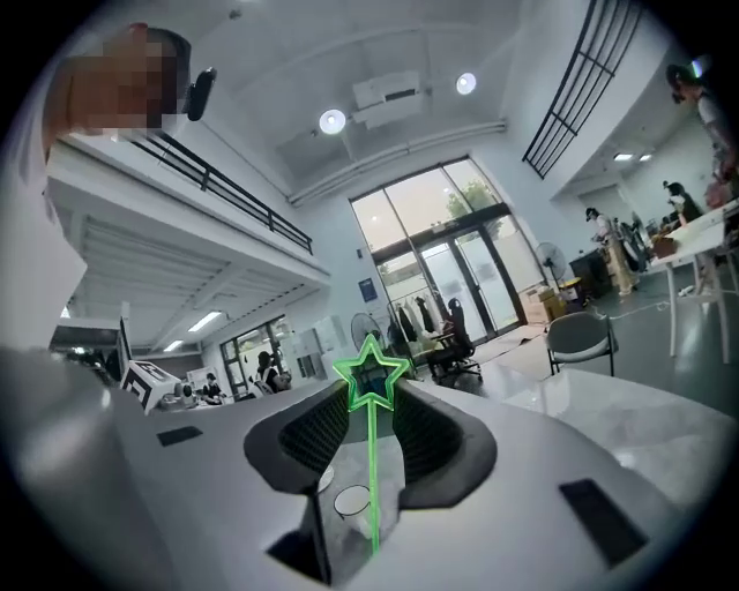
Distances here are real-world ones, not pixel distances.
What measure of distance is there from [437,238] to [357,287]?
78.69 inches

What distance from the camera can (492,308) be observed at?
3.101 metres

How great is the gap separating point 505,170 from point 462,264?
8.840 feet

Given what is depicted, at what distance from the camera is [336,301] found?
11.634 ft

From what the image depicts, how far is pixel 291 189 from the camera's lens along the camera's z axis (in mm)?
3761

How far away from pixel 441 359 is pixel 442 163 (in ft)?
15.272

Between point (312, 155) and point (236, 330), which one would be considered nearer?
point (312, 155)

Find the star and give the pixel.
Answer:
(371, 378)

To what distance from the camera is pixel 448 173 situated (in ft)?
12.098

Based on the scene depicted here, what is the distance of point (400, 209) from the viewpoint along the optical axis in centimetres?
383.6

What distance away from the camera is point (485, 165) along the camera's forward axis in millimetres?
3186

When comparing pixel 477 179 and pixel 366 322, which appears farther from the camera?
pixel 477 179

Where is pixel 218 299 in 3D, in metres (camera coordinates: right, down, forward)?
(-2.851, 0.112, 2.632)

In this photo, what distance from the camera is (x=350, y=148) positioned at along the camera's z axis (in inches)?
128.34

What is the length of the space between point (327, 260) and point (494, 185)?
434.9 cm

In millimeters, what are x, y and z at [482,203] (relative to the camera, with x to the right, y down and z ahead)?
(2565, -2099, 3411)

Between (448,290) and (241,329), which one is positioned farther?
(241,329)

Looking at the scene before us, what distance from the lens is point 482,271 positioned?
10.664 feet
